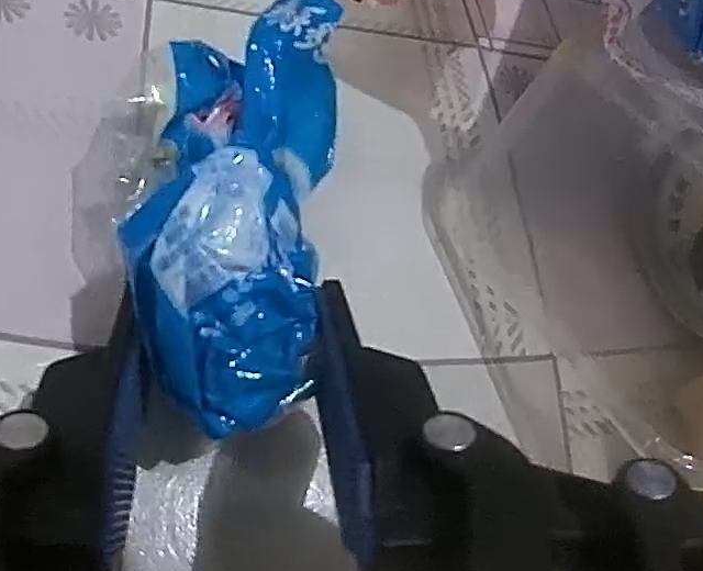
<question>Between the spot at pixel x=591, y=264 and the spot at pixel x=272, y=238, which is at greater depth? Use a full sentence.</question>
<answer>Between the spot at pixel x=272, y=238 and the spot at pixel x=591, y=264, the one that lies farther from the camera is the spot at pixel x=591, y=264.</answer>
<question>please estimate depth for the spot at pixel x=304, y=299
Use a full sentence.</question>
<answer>The spot at pixel x=304, y=299 is at a depth of 10.9 cm.</answer>
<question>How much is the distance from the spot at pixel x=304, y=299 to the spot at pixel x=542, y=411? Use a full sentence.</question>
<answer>The real-world distance between the spot at pixel x=304, y=299 and the spot at pixel x=542, y=411 is approximately 7.6 cm.</answer>
